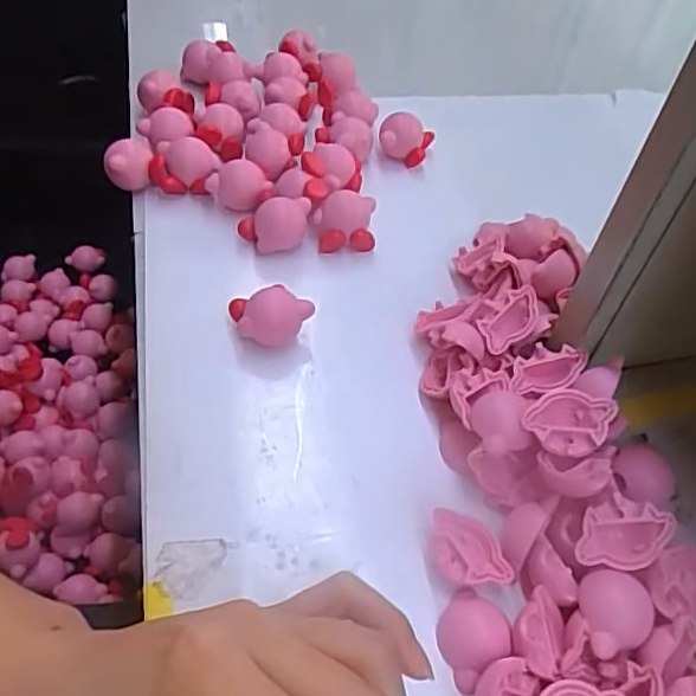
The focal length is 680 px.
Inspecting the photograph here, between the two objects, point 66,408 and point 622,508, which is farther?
point 66,408

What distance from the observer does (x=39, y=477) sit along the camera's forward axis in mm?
520

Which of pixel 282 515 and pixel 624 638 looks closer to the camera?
pixel 624 638

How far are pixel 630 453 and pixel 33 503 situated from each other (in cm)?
43.2

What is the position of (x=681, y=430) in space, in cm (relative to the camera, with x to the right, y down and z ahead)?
(15.6, 3.9, 31.9)

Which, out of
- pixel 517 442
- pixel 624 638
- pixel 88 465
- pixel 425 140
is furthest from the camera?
pixel 88 465

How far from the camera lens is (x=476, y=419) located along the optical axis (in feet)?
0.967

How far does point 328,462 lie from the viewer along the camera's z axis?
0.311 metres

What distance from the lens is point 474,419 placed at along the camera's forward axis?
29.5 centimetres

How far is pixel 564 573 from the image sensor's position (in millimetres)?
263

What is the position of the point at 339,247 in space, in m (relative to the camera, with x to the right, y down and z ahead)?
(-0.005, -0.057, 0.385)

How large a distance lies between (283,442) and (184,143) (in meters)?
0.218

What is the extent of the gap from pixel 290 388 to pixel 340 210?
0.114 metres

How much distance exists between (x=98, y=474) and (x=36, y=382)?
10.2cm

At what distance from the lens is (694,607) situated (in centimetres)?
25.5

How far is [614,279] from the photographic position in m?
0.289

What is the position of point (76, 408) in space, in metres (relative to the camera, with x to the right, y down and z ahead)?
(-0.235, 0.053, 0.590)

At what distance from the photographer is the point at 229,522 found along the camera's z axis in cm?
28.6

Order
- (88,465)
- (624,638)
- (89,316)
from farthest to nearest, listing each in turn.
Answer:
(89,316)
(88,465)
(624,638)

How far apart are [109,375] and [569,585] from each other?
46.7cm

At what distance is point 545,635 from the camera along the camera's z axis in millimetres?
253

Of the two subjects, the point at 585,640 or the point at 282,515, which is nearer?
the point at 585,640

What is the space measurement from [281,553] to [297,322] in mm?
113
